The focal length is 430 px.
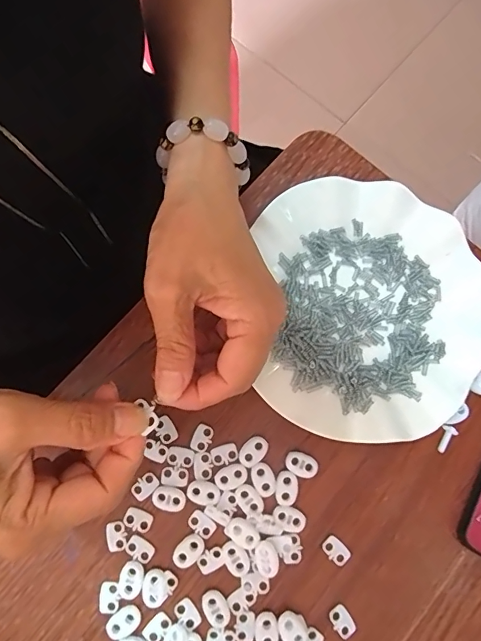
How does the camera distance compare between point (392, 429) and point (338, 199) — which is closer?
point (392, 429)

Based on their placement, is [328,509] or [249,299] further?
[328,509]

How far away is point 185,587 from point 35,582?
0.335 ft

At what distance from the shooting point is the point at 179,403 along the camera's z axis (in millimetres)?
228

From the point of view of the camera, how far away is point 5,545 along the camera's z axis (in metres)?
0.19

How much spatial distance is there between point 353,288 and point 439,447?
129mm

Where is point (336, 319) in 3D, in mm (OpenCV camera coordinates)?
(71, -1, 320)

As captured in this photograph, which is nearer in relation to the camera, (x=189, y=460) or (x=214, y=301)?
(x=214, y=301)

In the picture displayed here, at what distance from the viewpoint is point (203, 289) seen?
0.22 meters

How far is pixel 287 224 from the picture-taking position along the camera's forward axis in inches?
12.78

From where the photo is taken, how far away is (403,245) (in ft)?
1.07

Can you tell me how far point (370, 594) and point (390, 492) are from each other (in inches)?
2.65

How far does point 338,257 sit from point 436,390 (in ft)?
0.39

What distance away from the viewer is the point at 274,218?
0.32 metres

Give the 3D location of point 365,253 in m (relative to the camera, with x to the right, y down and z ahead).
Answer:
(0.095, -0.051, 0.331)

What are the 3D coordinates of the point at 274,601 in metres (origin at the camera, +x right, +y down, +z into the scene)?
(0.023, 0.187, 0.288)

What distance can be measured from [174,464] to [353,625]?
158 mm

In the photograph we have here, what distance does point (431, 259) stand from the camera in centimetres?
32.2

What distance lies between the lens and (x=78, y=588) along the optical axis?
291 millimetres

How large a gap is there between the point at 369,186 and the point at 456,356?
13.9 centimetres

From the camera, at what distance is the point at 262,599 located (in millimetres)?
288
